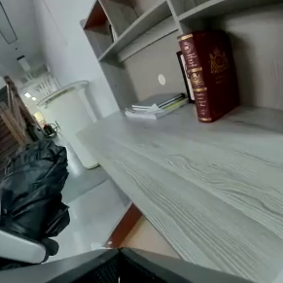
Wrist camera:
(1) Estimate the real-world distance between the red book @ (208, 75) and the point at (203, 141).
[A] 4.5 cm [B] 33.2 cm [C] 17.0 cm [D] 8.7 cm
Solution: C
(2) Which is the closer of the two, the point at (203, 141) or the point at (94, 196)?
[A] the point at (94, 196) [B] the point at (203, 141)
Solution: B
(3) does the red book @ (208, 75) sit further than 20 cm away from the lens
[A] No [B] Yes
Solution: B
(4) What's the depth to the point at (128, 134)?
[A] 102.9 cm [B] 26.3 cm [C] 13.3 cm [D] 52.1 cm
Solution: D
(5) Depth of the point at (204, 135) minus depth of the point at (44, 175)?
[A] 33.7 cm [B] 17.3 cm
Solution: B
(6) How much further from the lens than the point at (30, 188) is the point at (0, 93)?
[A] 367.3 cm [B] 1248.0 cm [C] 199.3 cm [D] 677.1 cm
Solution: A
